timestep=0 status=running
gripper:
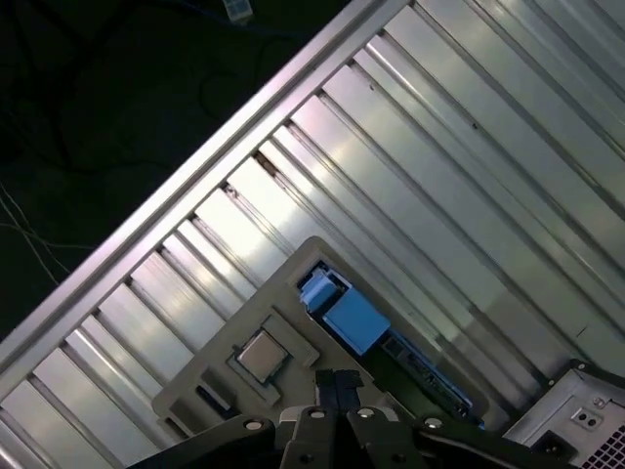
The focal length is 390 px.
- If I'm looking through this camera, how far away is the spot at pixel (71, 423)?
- 33.9 cm
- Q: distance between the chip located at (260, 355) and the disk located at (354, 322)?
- 16.3 cm
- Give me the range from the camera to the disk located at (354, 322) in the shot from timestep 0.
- 18.5 cm
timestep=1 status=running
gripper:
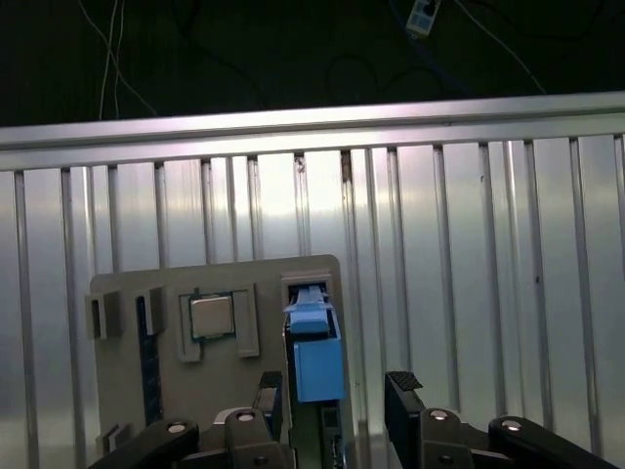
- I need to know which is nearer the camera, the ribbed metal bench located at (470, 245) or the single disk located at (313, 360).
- The single disk
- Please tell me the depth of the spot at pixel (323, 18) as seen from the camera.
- 117.0 cm
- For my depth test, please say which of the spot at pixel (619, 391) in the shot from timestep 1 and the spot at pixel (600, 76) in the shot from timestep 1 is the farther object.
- The spot at pixel (600, 76) in the shot from timestep 1
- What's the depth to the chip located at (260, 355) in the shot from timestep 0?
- 32.4 cm
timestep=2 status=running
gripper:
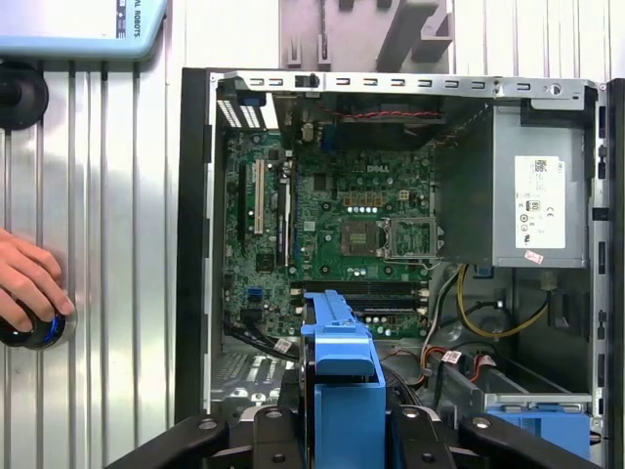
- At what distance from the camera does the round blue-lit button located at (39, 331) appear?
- 42.8 cm
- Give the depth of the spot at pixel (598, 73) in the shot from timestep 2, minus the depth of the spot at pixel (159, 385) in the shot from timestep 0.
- 15.2 cm
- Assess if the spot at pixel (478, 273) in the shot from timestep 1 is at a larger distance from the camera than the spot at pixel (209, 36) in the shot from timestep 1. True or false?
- False
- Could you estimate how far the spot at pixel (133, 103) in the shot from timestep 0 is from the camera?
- 117.5 cm
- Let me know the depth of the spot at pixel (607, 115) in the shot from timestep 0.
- 35.5 cm
